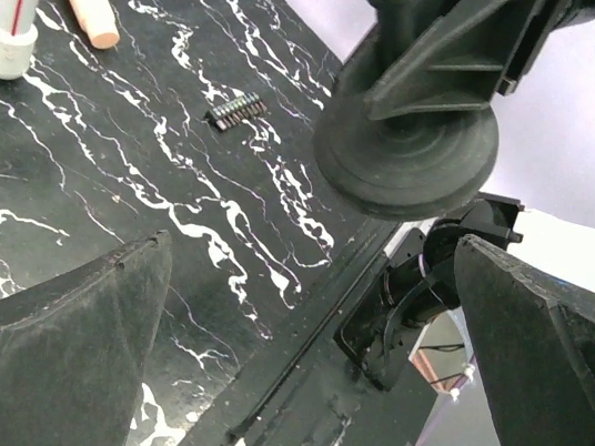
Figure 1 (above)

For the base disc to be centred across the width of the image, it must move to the left.
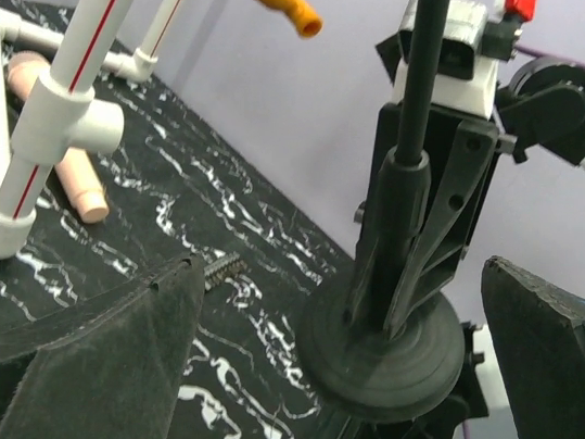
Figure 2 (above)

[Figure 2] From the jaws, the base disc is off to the right as seen in the photo.
